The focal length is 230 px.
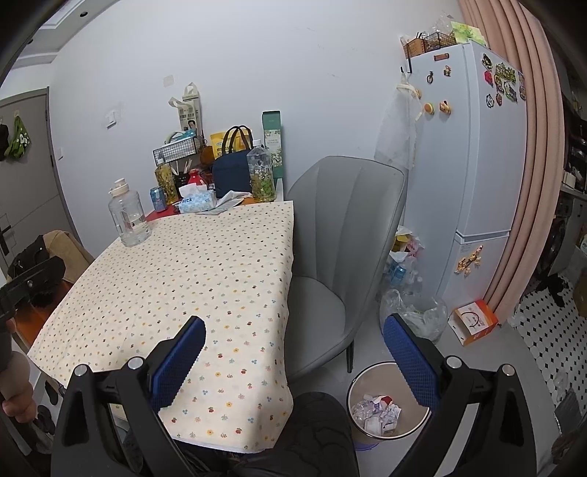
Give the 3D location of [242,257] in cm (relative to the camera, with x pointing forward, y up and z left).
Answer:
(51.3, -1.2, 11.8)

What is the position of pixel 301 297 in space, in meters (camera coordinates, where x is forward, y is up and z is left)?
(0.806, -0.164, -0.028)

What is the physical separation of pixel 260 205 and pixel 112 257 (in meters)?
0.560

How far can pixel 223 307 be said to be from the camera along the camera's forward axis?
1.244ft

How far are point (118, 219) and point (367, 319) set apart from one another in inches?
50.28

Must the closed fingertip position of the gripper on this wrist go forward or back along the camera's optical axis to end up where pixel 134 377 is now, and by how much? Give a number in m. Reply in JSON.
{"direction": "back", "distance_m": 0.074}

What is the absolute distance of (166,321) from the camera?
35.2 cm

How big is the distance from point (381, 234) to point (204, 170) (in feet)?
3.124

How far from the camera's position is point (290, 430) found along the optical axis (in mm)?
319

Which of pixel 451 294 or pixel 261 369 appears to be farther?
pixel 451 294

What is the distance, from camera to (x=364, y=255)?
59.1 centimetres

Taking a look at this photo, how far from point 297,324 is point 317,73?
3.861 feet

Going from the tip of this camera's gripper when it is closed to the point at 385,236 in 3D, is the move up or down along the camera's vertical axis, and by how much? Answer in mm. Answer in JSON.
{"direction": "up", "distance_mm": 73}

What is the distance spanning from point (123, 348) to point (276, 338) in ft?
0.937

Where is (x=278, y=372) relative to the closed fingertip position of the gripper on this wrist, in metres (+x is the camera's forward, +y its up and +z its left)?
(0.168, -0.140, 0.024)

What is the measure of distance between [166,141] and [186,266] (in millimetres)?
905

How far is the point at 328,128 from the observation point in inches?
41.51

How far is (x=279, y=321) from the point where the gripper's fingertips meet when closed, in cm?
25.4

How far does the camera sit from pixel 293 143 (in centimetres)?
109.7

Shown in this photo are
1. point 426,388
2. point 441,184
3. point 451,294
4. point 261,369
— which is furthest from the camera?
point 451,294

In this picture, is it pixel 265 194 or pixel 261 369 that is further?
pixel 265 194

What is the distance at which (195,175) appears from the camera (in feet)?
2.797

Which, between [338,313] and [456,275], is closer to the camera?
[338,313]

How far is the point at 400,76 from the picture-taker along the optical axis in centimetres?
85.5

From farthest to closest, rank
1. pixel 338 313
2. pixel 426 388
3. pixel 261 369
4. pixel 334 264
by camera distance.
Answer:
pixel 334 264
pixel 338 313
pixel 261 369
pixel 426 388

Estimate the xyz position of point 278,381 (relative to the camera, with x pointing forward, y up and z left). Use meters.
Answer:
(0.283, -0.185, 0.021)

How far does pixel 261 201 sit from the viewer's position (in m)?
0.824
